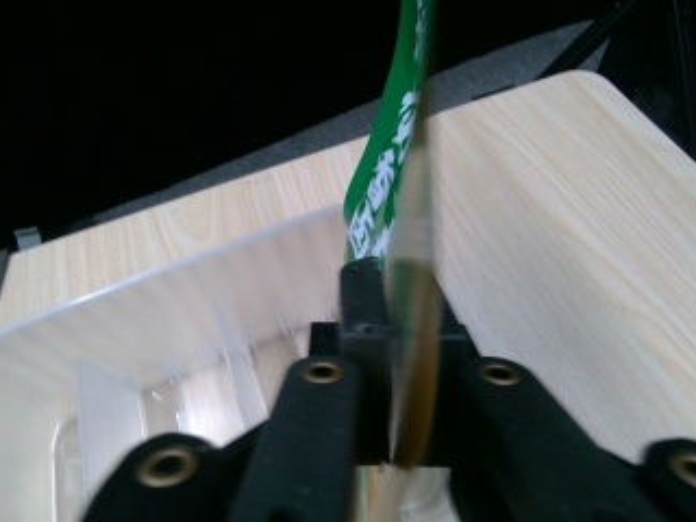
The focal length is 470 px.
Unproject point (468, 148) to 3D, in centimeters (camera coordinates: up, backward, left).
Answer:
(8.8, -37.5, -9.5)

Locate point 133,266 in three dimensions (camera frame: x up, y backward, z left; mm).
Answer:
(-4, -340, 157)

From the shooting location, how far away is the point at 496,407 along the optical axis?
0.063 m

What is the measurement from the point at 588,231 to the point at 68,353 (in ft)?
1.079

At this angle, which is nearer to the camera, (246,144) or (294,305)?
(294,305)

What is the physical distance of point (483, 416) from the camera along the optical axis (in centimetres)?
6.2

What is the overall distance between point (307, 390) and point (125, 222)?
1.132 feet

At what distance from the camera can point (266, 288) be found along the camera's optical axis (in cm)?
26.3

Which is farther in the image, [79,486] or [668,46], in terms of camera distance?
[668,46]

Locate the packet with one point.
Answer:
(388, 216)

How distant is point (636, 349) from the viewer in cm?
28.2

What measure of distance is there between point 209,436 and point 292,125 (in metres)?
0.832

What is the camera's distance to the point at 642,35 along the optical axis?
115.1 centimetres

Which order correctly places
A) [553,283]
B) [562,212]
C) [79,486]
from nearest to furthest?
[79,486]
[553,283]
[562,212]

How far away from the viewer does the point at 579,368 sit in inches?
10.95

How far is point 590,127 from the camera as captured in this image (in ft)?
1.239

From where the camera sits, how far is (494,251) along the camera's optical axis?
0.324m

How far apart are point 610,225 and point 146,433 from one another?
1.079ft
